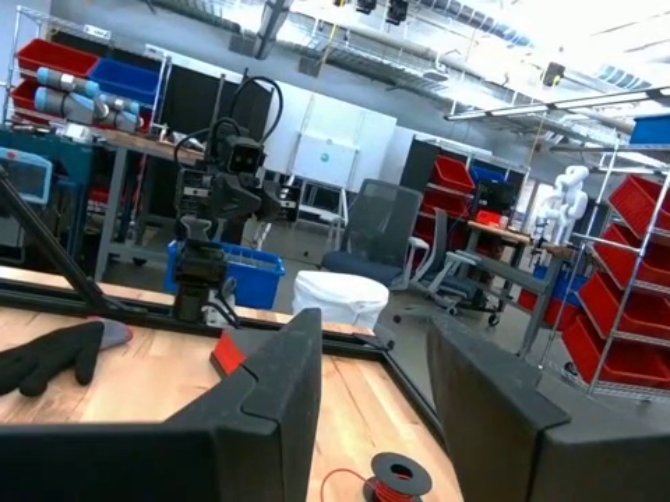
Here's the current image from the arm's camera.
Question: What's the distance to the point at (465, 38) from the camera position? Tell me briefly.
Answer: The depth is 491 cm.

Question: Looking at this photo, is the point at (293, 99) farther from the camera than the point at (205, 239)? True or false?
Answer: true

Question: At what distance from the camera does the point at (260, 306) appear? Tell me briefly.
Answer: Somewhere near 213 cm.

Question: How far from the camera would you say the point at (124, 338) is? Tell me briefly.
Answer: The camera is 66 cm from the point at (124, 338).

Question: Tell me the distance from the viewpoint to the point at (341, 361). Tell me briefly.
Answer: About 82 cm from the camera.

Question: distance from camera to the point at (378, 301)? Tell me briefly.
Answer: It's roughly 196 cm from the lens.

